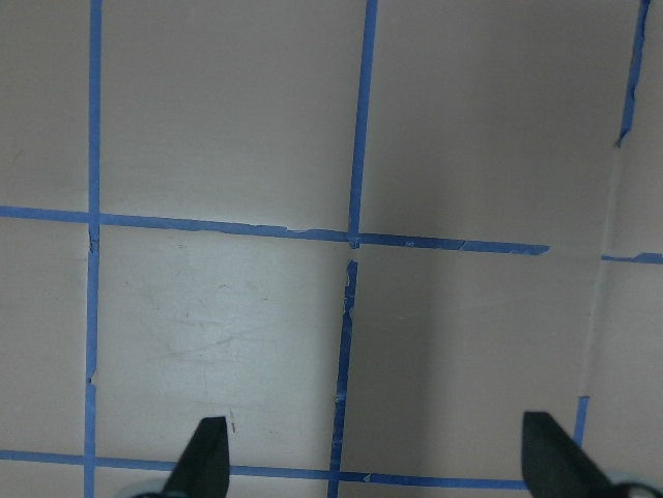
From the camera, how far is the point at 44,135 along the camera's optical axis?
1.425ft

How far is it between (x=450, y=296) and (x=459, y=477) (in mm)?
188

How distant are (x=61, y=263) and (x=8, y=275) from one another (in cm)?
5.1

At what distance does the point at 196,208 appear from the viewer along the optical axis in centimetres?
44.6

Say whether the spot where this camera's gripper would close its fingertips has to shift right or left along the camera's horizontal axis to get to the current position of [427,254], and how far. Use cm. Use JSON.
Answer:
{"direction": "right", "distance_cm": 7.6}

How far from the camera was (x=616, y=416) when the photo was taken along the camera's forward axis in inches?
18.98

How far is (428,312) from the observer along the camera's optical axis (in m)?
0.46

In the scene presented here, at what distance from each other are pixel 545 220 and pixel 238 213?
290 mm

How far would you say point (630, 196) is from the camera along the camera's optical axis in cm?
45.6

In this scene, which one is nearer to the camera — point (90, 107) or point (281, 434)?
point (90, 107)

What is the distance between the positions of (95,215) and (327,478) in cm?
34.0

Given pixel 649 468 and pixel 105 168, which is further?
pixel 649 468

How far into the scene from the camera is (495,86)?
1.443 feet

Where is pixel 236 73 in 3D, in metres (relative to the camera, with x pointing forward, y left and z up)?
(0.432, 0.088, 0.160)

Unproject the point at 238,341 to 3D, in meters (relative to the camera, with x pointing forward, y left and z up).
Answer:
(0.463, 0.092, -0.087)

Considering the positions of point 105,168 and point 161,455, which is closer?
point 105,168

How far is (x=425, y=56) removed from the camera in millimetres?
435

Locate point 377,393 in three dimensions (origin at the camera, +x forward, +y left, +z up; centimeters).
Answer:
(47.3, -4.3, -14.0)

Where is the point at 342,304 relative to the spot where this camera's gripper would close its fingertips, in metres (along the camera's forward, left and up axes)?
(0.300, 0.005, 0.006)

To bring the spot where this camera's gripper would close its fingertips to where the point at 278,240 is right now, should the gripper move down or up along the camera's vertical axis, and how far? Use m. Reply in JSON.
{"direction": "up", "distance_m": 0.068}

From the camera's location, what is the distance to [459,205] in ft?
1.48

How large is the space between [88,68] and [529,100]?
40.1 centimetres

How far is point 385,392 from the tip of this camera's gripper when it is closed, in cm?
32.5

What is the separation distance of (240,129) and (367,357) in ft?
0.81

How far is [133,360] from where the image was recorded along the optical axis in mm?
462
